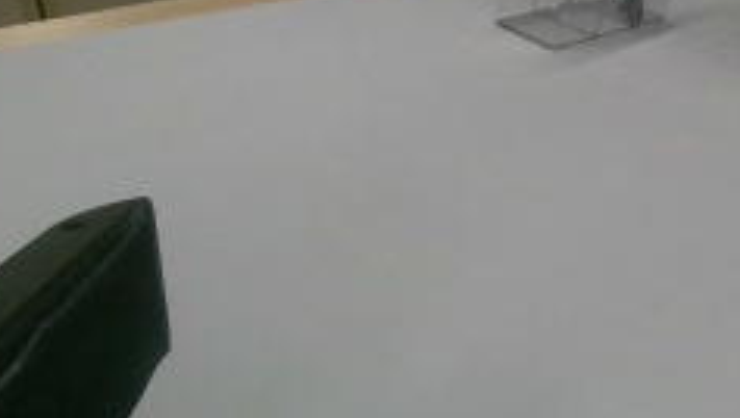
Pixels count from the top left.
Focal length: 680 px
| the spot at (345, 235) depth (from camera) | 27 centimetres |
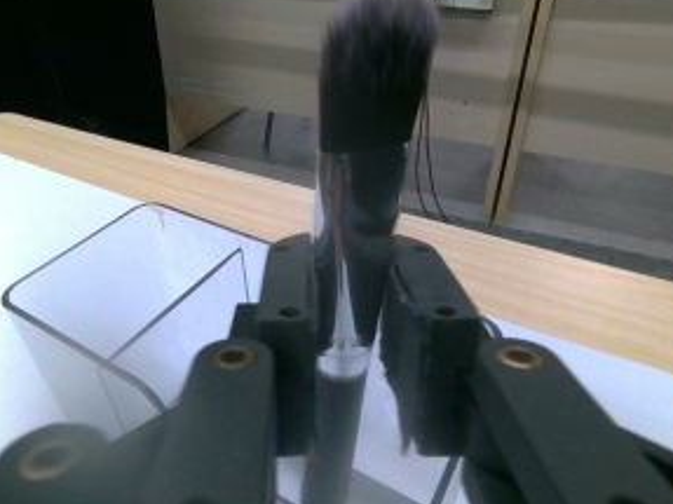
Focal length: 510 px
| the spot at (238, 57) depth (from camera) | 151 centimetres |
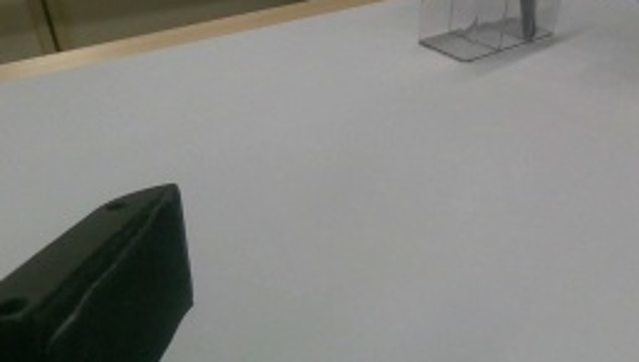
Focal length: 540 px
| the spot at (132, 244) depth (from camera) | 8 centimetres |
